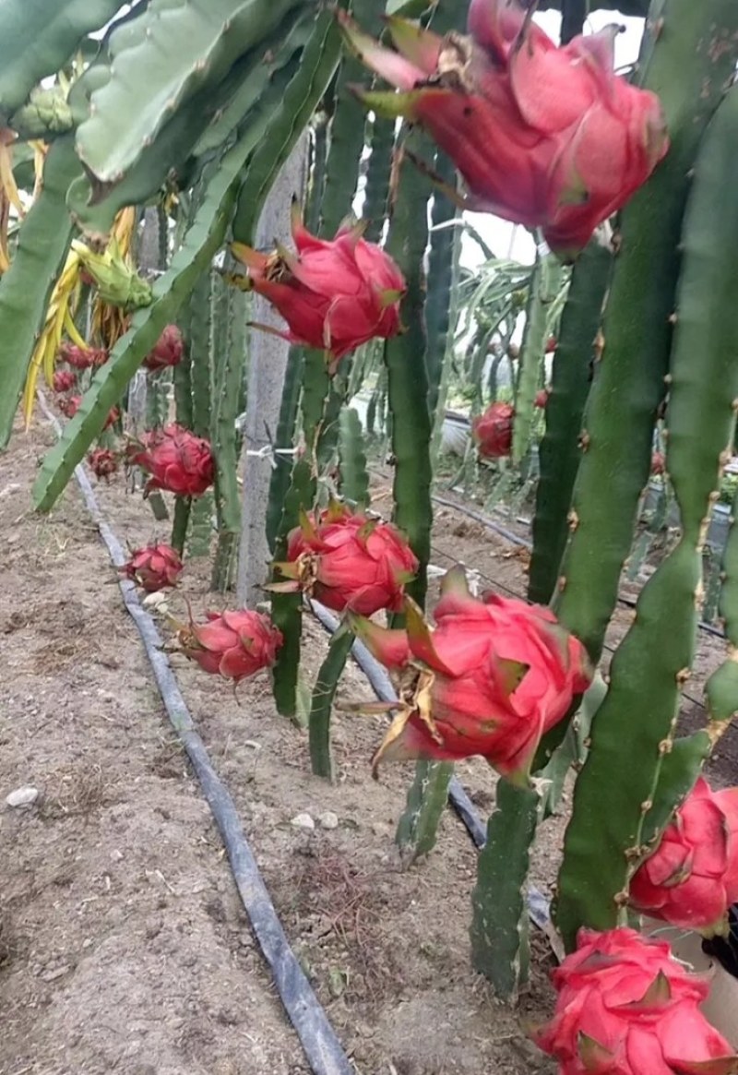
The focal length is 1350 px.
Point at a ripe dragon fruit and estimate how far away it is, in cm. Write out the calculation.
Location: (476, 678)
Endpoints: (377, 659), (589, 676)
Apparent size = sqrt((589 - 377)^2 + (676 - 659)^2) = 213 px
True size ≈ 13.5 cm
Distance from the camera = focal length * true size / apparent size = 1350 * 13.5 / 213 = 85.6 cm
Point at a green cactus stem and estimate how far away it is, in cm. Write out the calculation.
Location: (410, 365)
Endpoints: (410, 134), (420, 604)
Apparent size = sqrt((420 - 410)^2 + (604 - 134)^2) = 470 px
True size ≈ 39.3 cm
Distance from the camera = focal length * true size / apparent size = 1350 * 39.3 / 470 = 112.9 cm
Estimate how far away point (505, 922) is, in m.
1.12
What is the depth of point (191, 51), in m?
0.93
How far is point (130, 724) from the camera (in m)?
1.66
